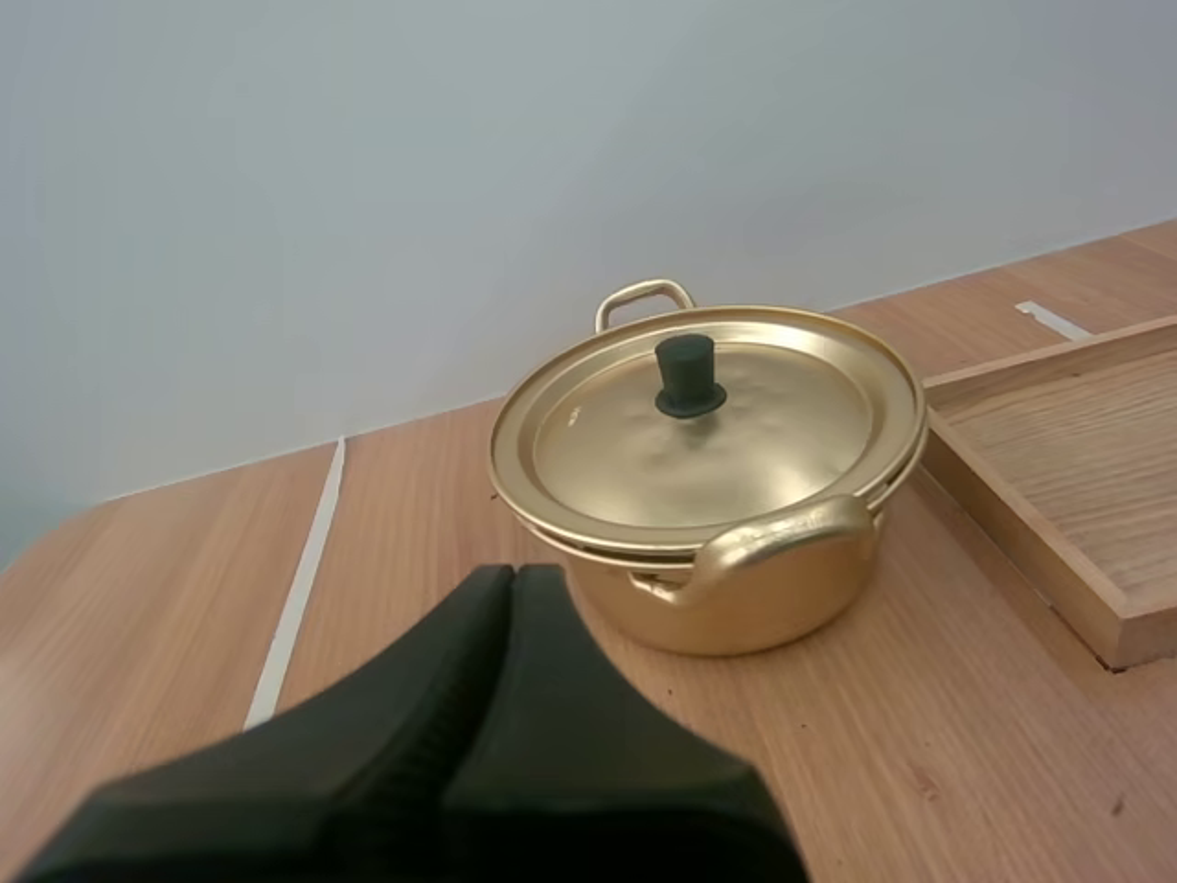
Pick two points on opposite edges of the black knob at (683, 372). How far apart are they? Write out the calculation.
True size ~ 3.1 cm
Edges: (675, 338), (694, 414)
Apparent size = sqrt((694 - 675)**2 + (414 - 338)**2) = 78 px
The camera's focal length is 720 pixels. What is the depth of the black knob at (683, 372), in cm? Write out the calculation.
Distance = focal length * true size / apparent size = 720 * 3.1 / 78 = 28.6 cm
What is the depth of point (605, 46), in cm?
39.8
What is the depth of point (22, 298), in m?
0.43
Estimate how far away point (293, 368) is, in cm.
47.6
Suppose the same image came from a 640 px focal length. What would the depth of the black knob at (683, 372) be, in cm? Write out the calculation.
Distance = focal length * true size / apparent size = 640 * 3.1 / 78 = 25.4 cm
